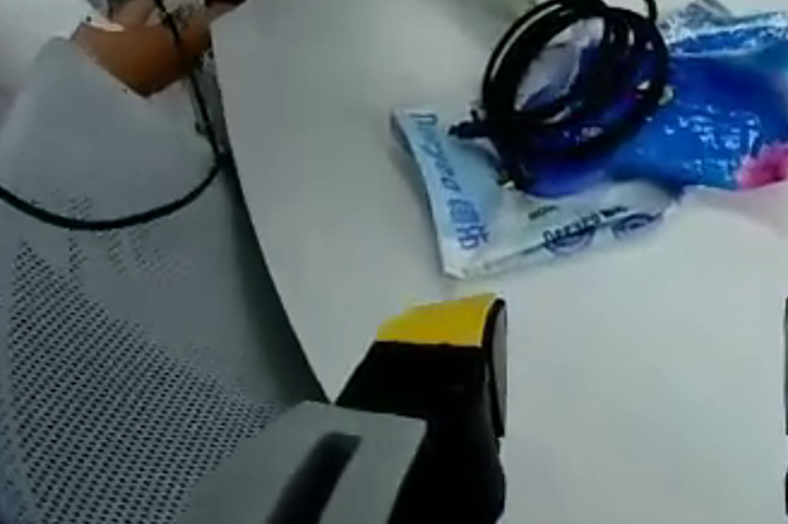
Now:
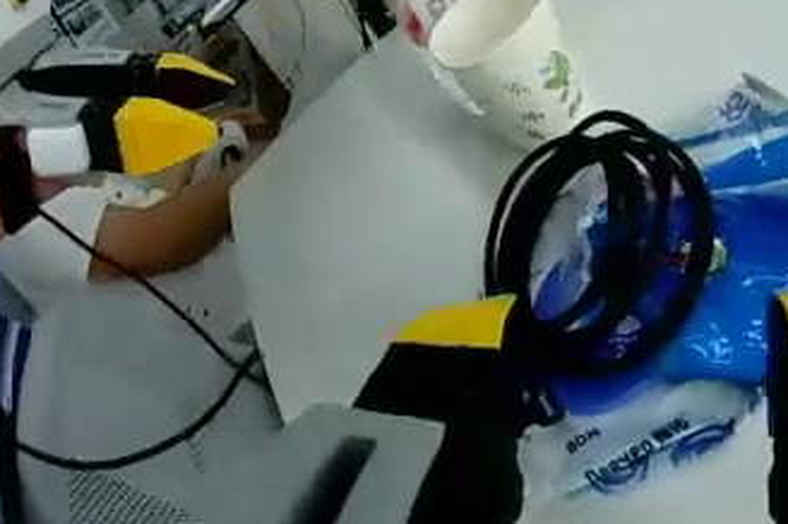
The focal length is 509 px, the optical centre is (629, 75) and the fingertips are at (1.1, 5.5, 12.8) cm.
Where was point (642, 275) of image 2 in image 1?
[609, 97]
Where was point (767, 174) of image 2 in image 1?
[710, 47]
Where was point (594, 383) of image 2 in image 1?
[558, 164]
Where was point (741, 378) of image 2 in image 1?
[669, 178]
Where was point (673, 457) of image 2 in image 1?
[614, 230]
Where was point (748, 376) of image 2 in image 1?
[674, 177]
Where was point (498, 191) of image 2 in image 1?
[503, 30]
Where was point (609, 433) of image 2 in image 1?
[565, 208]
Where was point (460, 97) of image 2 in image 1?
out of view
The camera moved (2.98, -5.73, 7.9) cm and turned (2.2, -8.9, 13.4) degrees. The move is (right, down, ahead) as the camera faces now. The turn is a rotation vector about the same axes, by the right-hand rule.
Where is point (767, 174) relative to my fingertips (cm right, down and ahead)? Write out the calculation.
In image 1: (710, 47)
Lens distortion: small
With the camera's turn undone = (710, 47) rotated by (-2.2, 8.9, -13.4) degrees = (786, 38)
Shift in y = 38 − 174 = -136 px
Pixels from centre = 38 − 75 = -37 px
Depth = (focal length × move down − pixels from centre × move ahead) / shift = (509 × (-5.73) − (-37) × 7.9) / (-136) = (-2916.57 − (-292.3)) / (-136) = -2624.27 / (-136) = 19.3 cm
Right of the camera ≈ 5.4 cm
Down from the camera ≈ 3.9 cm
Offset = (right, down, depth) − fingertips = (5.4, 3.9, 19.3) − (1.1, 5.5, 12.8) = (4.3, -1.6, 6.5) cm
Is that point where the fingertips would close? no
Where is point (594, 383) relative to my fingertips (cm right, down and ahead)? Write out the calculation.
In image 1: (558, 164)
Lens distortion: too large to triangulate
Depth by eye ≈ 16.4 cm
Right of the camera ≈ -1.3 cm
Down from the camera ≈ 11.5 cm
Offset = (right, down, depth) − fingertips = (-1.3, 11.5, 16.4) − (1.1, 5.5, 12.8) = (-2.4, 6.0, 3.6) cm
Is that point where the fingertips would close? no
